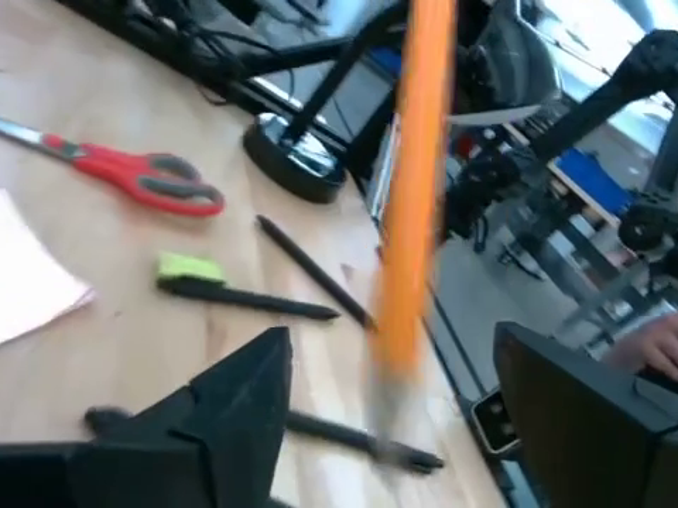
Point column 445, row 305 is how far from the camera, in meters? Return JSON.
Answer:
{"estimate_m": 2.723}
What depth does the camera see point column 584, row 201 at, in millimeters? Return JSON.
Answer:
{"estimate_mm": 3520}
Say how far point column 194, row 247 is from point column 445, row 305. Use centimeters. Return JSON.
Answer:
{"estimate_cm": 253.7}
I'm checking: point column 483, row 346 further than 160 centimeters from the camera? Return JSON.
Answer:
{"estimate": true}
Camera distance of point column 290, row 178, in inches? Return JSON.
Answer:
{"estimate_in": 18.8}
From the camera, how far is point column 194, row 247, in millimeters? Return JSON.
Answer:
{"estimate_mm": 317}
